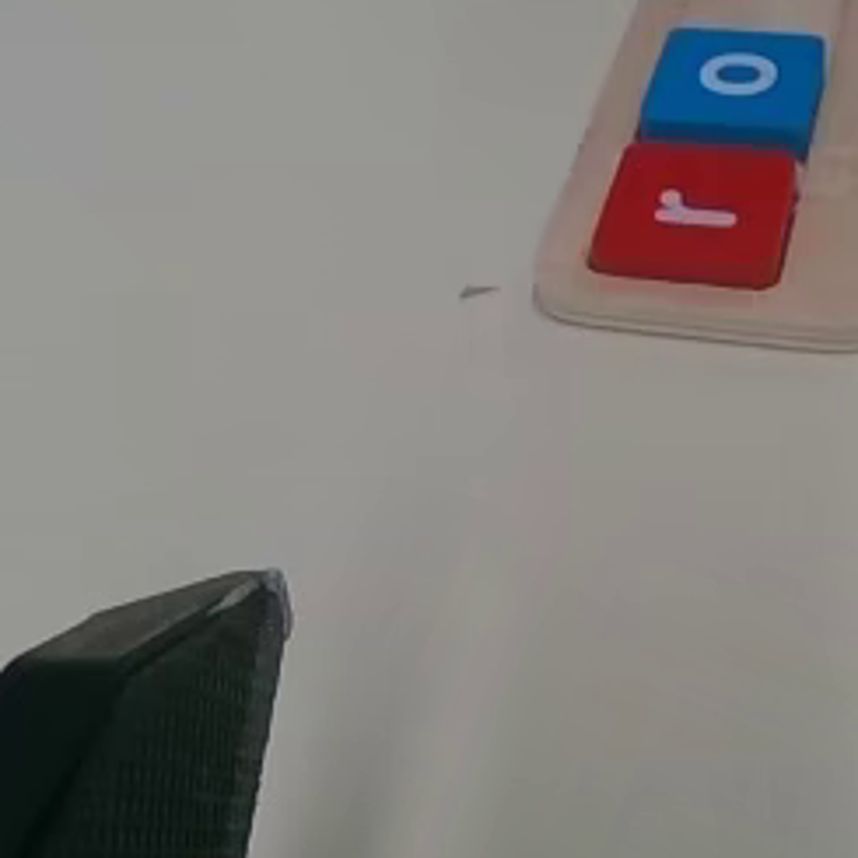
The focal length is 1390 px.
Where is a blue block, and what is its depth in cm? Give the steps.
Position in the image: (730, 85)
Edges: (654, 77), (820, 99)
Apparent span = sqrt((820 - 654)**2 + (99 - 77)**2) = 167 px
Real span ~ 3.6 cm
Distance = focal length * real span / apparent span = 1390 * 3.6 / 167 = 30.0 cm
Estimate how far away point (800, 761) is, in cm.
20.0
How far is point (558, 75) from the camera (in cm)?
30.6
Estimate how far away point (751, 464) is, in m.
0.235
